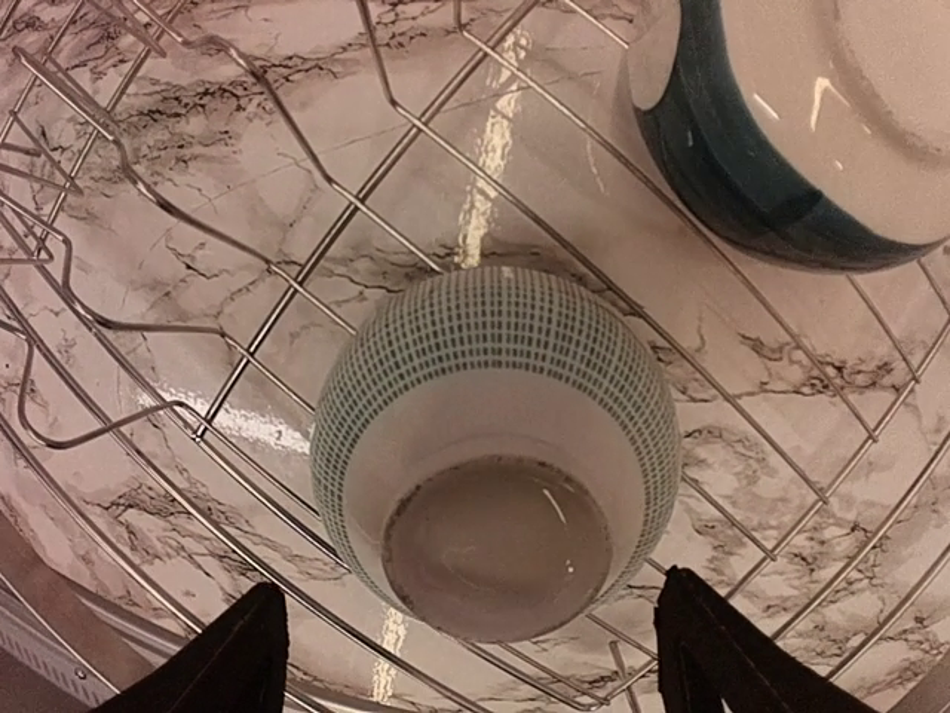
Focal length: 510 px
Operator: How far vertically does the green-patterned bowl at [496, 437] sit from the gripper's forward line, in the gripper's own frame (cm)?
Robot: 3.0 up
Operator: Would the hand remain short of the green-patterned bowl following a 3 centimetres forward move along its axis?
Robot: nope
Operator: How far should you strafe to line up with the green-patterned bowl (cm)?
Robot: 0.6 to the right
